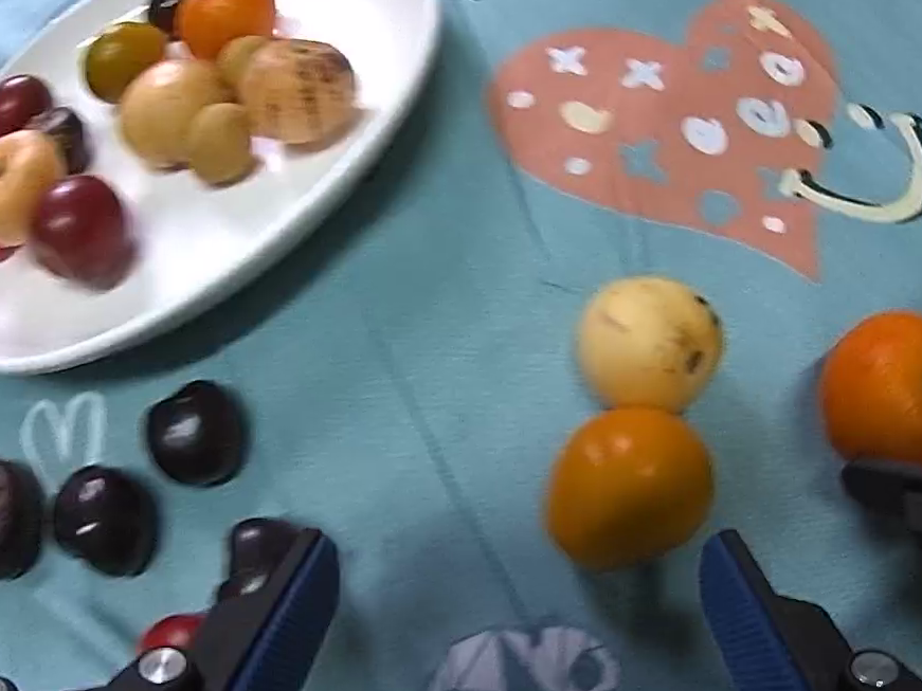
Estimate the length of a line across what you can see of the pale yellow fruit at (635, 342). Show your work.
Physical span ≈ 3.9 cm
Endpoints: (576, 337), (724, 350)
Span in the image = √((724 − 576)² + (350 − 337)²) = 149 px
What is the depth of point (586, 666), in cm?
15.2
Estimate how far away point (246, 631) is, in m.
0.083
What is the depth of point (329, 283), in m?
0.198
